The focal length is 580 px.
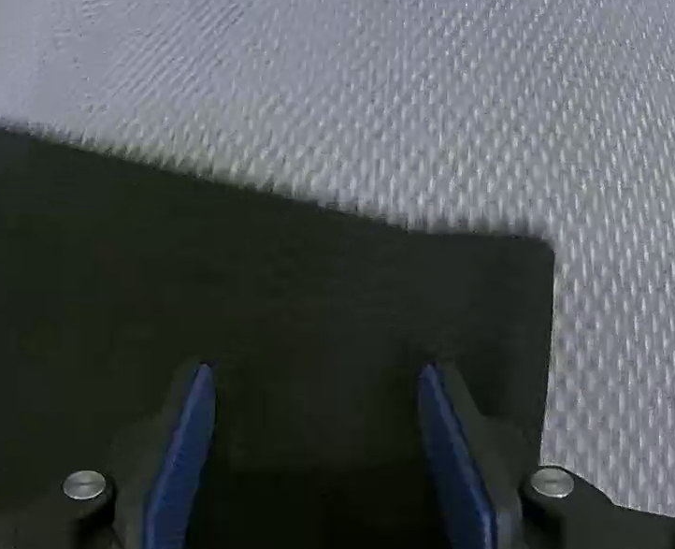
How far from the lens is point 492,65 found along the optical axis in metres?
0.187

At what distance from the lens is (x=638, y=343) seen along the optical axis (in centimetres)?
14.5

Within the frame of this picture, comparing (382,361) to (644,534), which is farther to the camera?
(382,361)

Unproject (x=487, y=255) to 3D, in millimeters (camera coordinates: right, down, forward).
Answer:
(41, -5, 154)

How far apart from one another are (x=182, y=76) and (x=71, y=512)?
0.169 meters

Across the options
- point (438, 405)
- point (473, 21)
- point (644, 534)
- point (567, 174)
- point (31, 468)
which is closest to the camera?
point (644, 534)

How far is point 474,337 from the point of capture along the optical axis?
0.475 feet

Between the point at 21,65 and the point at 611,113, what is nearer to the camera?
the point at 611,113

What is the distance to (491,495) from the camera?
81mm

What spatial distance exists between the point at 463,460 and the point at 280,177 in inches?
4.45

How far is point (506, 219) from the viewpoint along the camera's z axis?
0.539 ft

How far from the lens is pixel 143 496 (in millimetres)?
79

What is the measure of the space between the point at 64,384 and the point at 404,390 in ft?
0.307

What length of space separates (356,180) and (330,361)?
0.194ft

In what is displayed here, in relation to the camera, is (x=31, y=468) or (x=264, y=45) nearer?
(x=31, y=468)

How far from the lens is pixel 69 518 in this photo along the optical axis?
71 millimetres

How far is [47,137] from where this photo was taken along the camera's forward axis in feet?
0.612

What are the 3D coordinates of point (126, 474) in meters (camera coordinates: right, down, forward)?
(-0.033, 0.033, 0.085)

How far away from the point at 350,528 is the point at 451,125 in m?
0.124

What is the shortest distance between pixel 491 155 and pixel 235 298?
0.293 ft

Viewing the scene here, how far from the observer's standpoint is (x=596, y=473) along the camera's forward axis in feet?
0.437

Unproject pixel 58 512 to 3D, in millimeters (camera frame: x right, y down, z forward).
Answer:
(-40, 36, 72)

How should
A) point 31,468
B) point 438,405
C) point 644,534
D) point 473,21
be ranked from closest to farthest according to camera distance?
point 644,534 → point 438,405 → point 31,468 → point 473,21
